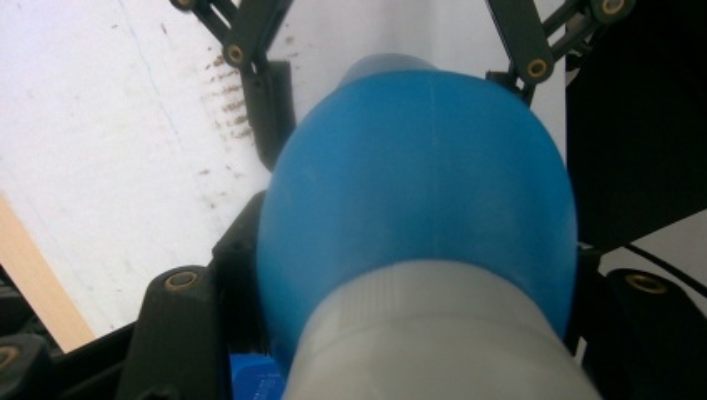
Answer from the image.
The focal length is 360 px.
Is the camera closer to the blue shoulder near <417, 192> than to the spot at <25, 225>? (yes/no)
yes
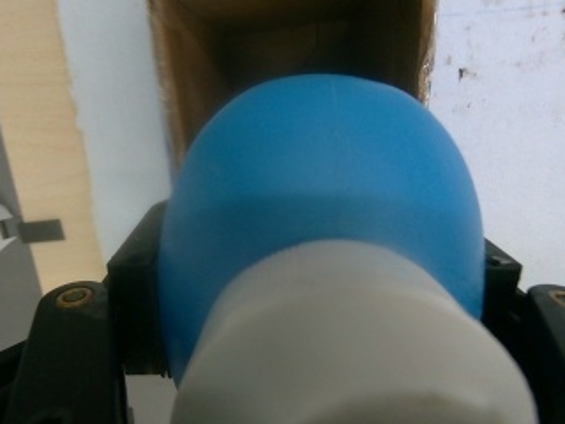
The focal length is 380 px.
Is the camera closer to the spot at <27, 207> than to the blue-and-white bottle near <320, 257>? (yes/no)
no
